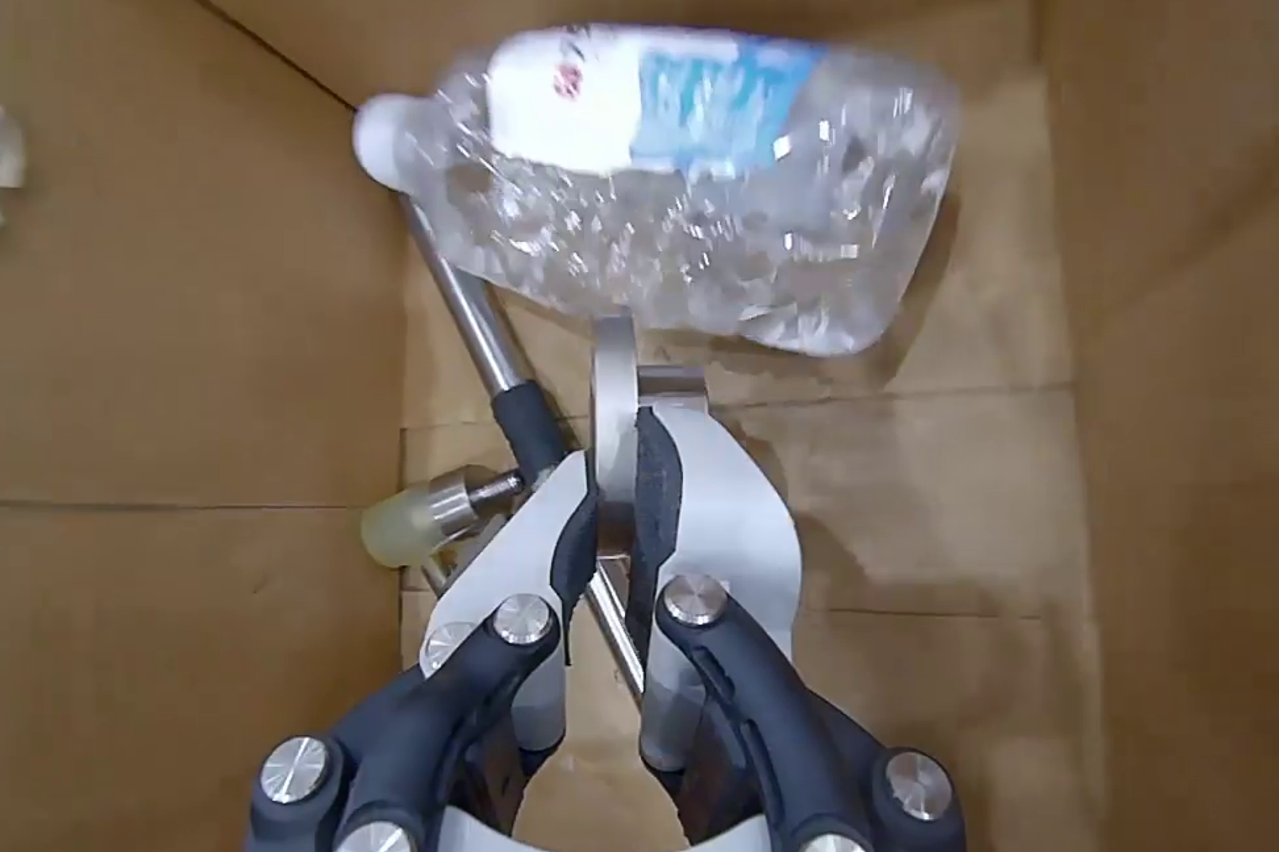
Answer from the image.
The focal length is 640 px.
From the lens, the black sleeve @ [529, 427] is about 20 centimeters away.
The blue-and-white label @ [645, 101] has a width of 3 centimeters.
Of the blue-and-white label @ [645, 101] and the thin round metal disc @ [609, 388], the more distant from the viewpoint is the blue-and-white label.
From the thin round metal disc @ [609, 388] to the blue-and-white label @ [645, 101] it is 8 centimeters.
